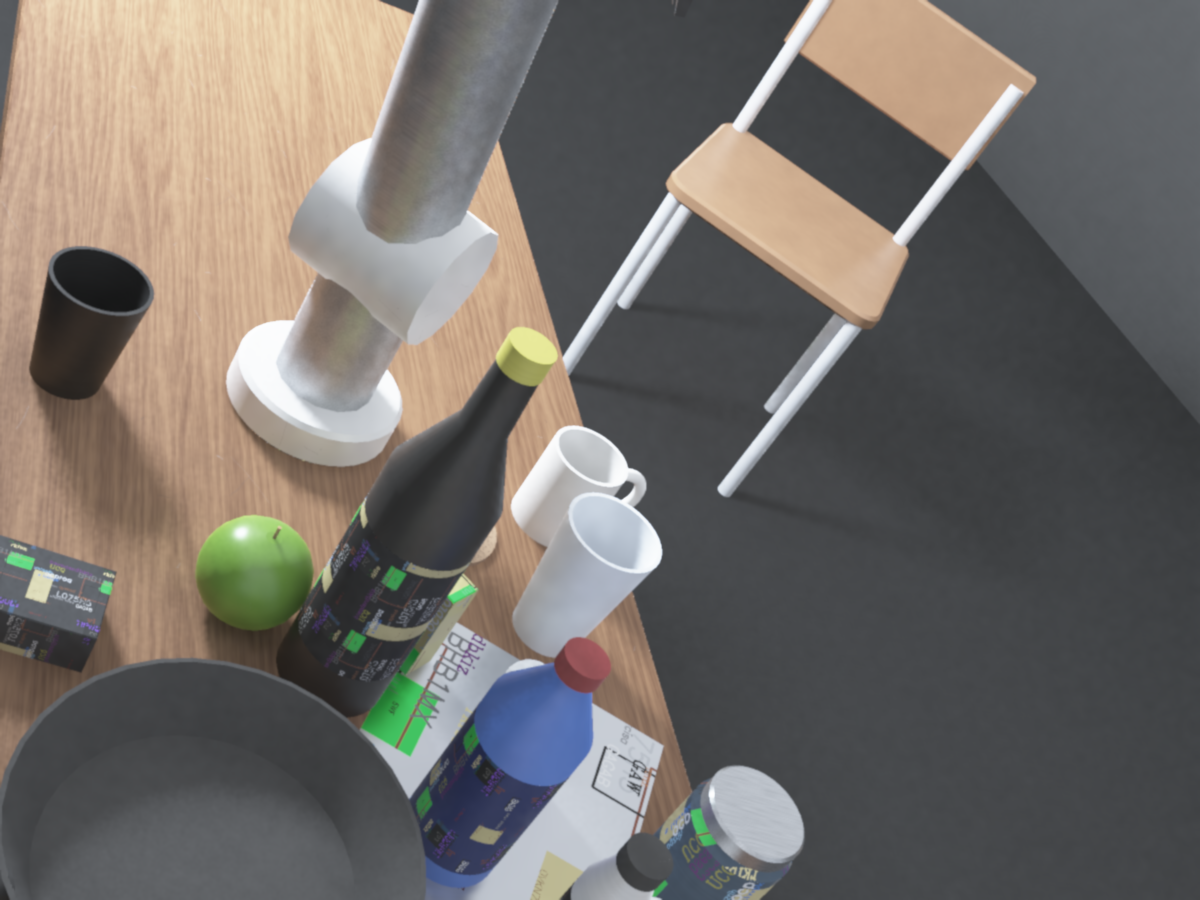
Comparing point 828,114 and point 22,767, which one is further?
point 828,114

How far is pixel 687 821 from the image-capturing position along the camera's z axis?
0.923 metres

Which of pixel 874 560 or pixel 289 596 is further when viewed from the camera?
pixel 874 560

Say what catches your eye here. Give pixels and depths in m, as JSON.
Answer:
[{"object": "jar", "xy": [731, 838], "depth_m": 0.898}]

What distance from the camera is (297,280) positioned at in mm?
1276

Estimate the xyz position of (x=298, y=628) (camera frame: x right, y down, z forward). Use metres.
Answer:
(-0.194, 0.115, 0.931)

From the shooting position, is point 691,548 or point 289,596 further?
point 691,548

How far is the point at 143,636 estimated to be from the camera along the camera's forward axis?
3.006ft

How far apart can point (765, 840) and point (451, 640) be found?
0.908 feet

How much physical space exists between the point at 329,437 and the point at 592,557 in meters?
0.230

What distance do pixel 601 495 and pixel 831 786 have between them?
1.347 meters

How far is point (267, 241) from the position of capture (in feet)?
4.253

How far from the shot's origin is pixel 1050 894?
7.710 feet

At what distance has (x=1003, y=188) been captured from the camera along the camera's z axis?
4982mm

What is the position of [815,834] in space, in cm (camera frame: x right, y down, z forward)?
(32.4, 57.8, 217.2)

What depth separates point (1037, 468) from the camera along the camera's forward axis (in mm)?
3501

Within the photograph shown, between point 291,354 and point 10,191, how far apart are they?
28.5 cm

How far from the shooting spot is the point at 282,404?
109.0cm
